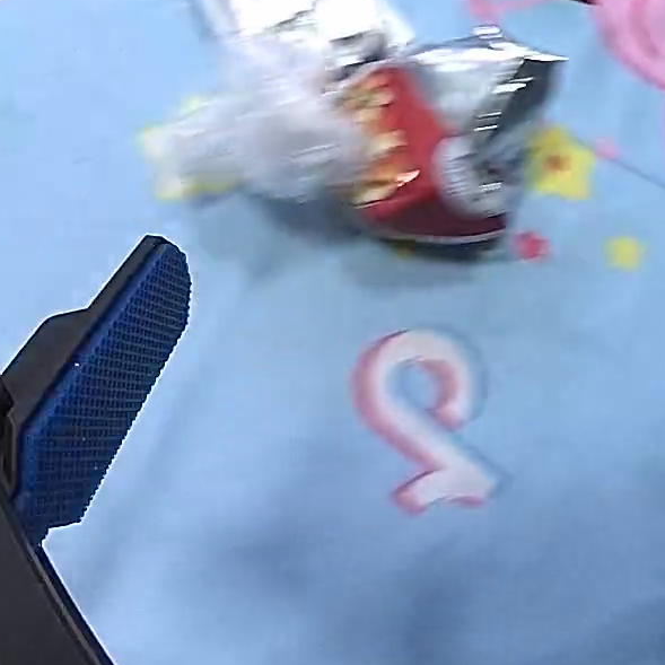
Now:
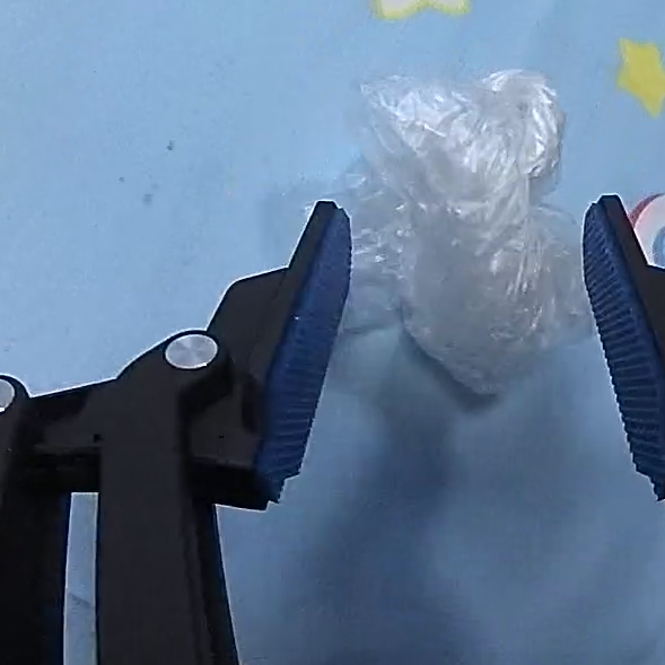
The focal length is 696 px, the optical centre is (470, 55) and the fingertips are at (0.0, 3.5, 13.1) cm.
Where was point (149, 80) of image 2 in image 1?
[7, 253]
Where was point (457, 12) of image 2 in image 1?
[229, 190]
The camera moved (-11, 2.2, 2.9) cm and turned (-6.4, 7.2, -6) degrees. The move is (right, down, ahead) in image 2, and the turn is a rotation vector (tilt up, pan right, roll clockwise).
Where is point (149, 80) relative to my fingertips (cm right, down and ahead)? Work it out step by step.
Same point in image 1: (7, 253)
Lens distortion: too large to triangulate
Depth: about 14.0 cm
Right of the camera: about -7.0 cm
Down from the camera: about 0.5 cm
Offset = (right, down, depth) - fingertips = (-7.0, 0.5, 14.0) - (0.0, 3.5, 13.1) = (-7.0, -3.0, 0.9) cm
Would closing now pinch that exact spot? no
